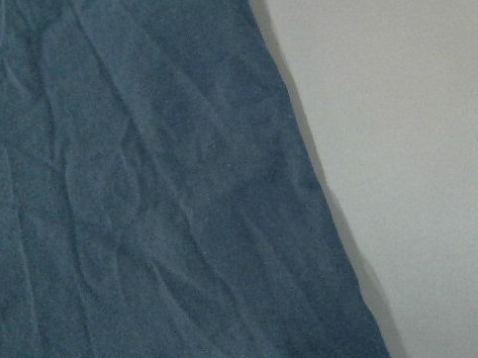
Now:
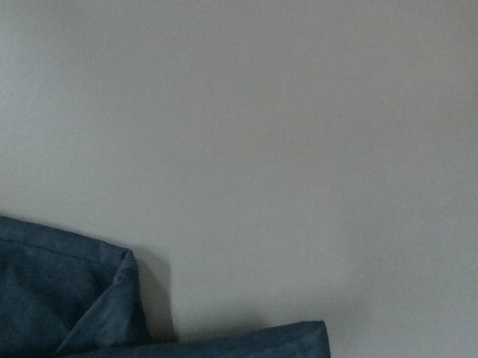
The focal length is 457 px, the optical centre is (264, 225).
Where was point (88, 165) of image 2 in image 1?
out of view
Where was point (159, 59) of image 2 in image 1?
out of view
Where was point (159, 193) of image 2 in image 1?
out of view
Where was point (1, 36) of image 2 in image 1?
out of view
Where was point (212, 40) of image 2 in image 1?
out of view
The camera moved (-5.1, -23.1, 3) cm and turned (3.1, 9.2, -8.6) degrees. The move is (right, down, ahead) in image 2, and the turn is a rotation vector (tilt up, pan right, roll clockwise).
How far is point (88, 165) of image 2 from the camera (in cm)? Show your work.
In image 1: out of view, so can't triangulate
Depth by eye ≈ 29.4 cm
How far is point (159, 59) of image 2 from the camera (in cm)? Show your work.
In image 1: out of view, so can't triangulate
Depth by eye ≈ 32.2 cm
